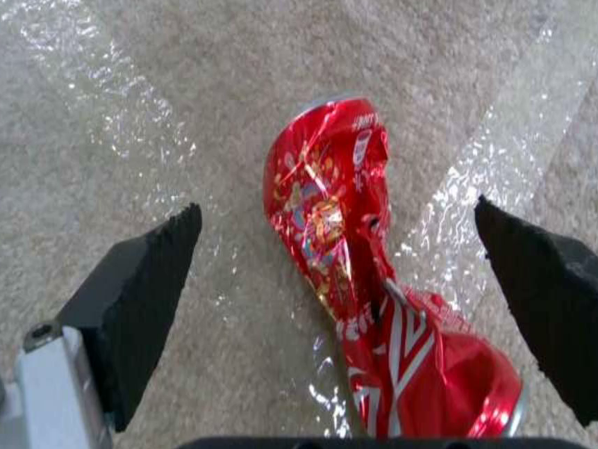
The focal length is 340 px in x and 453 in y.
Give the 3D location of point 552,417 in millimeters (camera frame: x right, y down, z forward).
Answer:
(116, 66, 150)

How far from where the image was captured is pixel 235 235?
175mm

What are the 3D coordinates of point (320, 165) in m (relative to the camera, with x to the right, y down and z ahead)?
(0.009, -0.018, 0.136)

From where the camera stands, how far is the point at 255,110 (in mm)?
202

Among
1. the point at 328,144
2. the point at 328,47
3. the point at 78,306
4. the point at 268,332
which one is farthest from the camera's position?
the point at 328,47

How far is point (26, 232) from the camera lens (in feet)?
0.573

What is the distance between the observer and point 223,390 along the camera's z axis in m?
0.151

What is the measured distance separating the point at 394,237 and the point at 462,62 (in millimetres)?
112

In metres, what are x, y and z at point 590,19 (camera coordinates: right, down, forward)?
(0.212, -0.113, 0.235)

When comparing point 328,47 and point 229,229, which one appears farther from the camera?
point 328,47

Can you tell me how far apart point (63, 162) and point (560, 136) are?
0.291m

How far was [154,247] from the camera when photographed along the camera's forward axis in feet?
0.300

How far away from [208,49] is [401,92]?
12.5cm

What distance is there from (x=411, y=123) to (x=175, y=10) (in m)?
0.166

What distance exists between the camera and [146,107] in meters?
0.202

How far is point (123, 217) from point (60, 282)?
3.5 centimetres

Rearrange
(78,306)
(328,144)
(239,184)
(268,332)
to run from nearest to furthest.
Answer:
(78,306)
(328,144)
(268,332)
(239,184)

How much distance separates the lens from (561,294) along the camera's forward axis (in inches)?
3.31

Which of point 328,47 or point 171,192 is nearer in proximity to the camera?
point 171,192

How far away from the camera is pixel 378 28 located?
22.7 centimetres

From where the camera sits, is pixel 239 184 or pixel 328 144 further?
pixel 239 184

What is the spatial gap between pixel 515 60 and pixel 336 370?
197 mm

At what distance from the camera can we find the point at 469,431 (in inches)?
3.86
